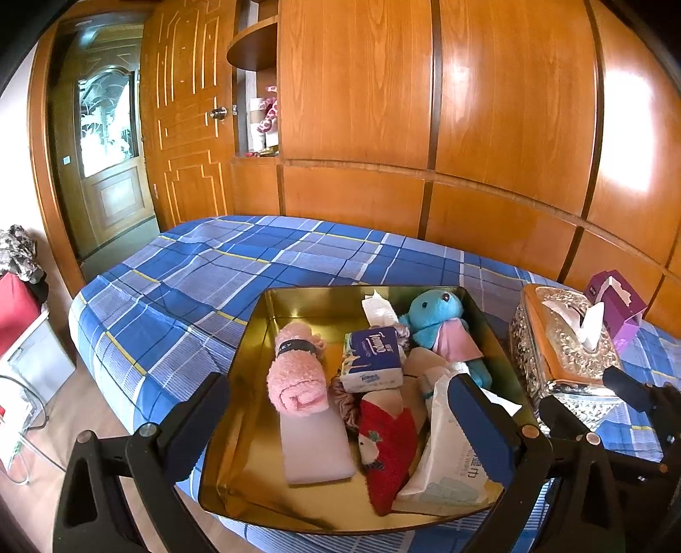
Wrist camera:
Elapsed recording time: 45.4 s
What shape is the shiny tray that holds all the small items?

It is roughly square with rounded corners.

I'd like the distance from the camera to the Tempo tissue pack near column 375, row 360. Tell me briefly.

That's 22.0 cm.

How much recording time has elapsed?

45.4 seconds

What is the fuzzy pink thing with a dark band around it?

A rolled pink towel

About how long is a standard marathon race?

A standard marathon is about 42.2 kilometres long.

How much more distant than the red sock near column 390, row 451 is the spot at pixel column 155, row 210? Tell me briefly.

About 137.7 cm further away.

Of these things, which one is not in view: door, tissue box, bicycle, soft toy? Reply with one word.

Bicycle

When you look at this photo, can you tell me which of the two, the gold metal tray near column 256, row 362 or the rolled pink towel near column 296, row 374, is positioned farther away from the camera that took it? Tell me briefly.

The gold metal tray is more distant.

